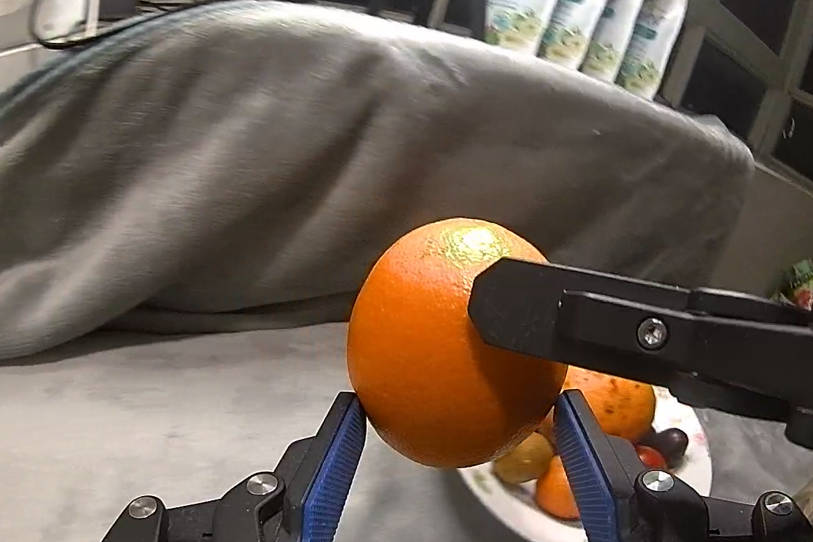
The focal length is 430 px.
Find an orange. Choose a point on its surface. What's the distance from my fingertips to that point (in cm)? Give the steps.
Where the fingertips would meet: at (459, 399), depth ~ 13.1 cm
Orange: at (451, 399), depth ~ 10.1 cm
Forward = object depth - fingertip depth = 10.1 - 13.1 = -3.0 cm
Right of the fingertips ~ -0.2 cm
Down from the fingertips ~ -0.8 cm
Straight-line distance = sqrt(forward**2 + right**2 + down**2) = sqrt((-3.0)**2 + (-0.2)**2 + (-0.8)**2) = 3.1 cm
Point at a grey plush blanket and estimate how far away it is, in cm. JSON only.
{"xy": [219, 167], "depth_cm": 19.2}
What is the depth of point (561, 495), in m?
0.191
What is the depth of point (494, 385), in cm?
10.1
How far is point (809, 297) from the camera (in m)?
0.577
